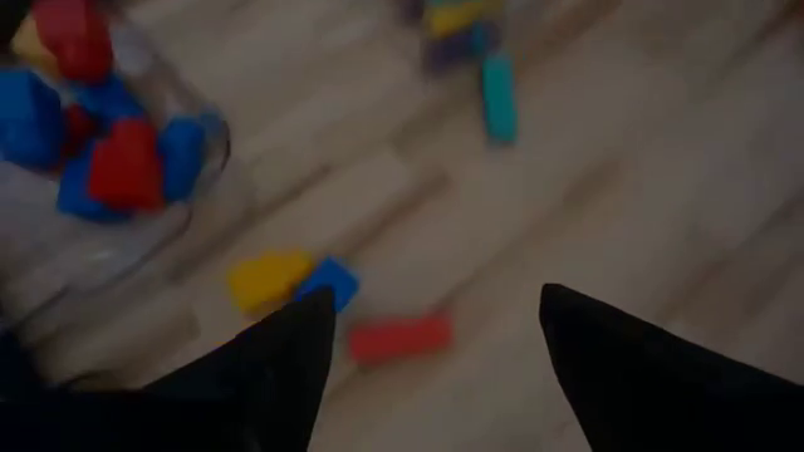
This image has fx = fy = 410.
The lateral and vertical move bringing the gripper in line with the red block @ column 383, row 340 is 2.6 cm left and 12.6 cm down.
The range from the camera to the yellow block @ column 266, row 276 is 28.8 cm.
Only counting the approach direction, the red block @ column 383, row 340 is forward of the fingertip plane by 16.0 cm.
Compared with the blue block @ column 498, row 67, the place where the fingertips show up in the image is lower.
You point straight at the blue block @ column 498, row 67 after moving 7.3 cm right and 6.9 cm up.
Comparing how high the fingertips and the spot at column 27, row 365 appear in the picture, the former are higher.
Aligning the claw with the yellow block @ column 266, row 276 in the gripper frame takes 10.8 cm left and 7.4 cm down.
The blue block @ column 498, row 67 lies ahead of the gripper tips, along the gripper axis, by 29.8 cm.
